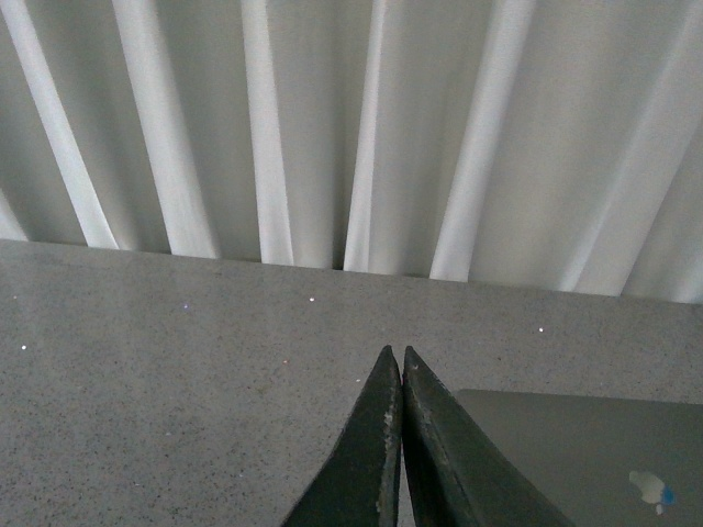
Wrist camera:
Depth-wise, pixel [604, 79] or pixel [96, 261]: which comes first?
pixel [604, 79]
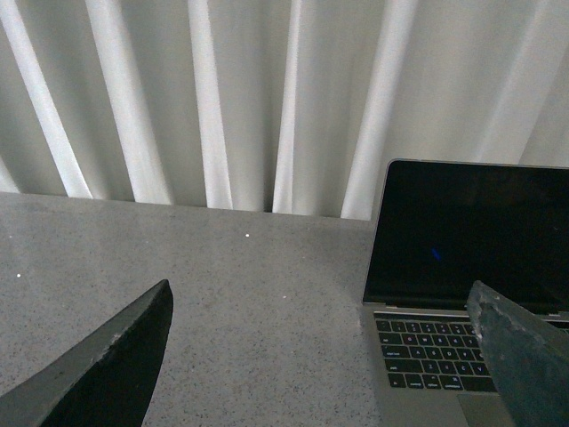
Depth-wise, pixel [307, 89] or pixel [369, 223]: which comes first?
pixel [307, 89]
